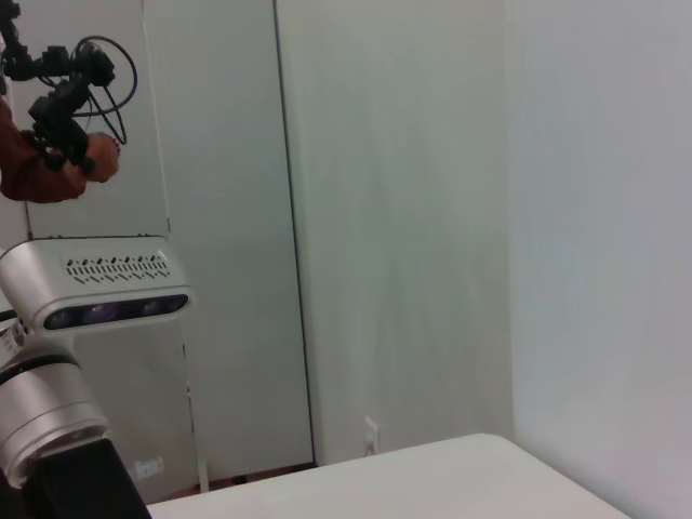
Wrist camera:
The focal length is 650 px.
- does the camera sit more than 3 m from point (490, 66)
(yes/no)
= No
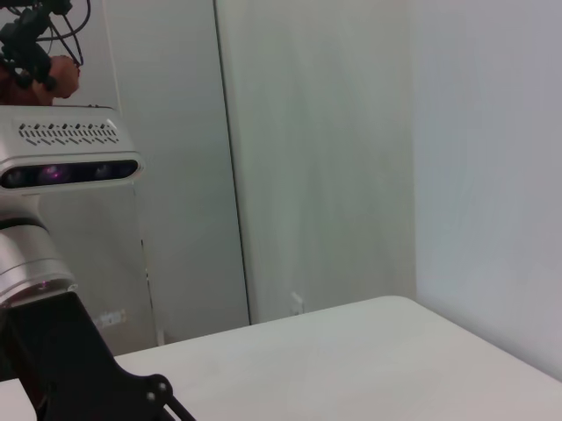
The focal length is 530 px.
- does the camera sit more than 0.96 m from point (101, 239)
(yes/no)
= Yes
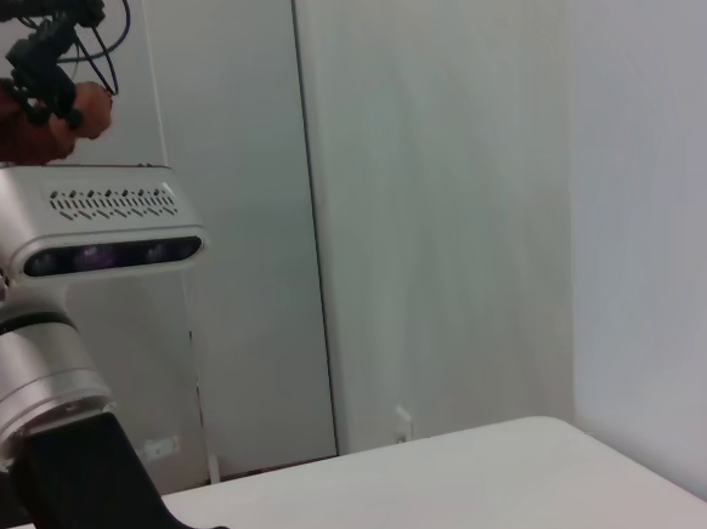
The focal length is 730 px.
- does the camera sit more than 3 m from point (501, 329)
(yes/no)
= No
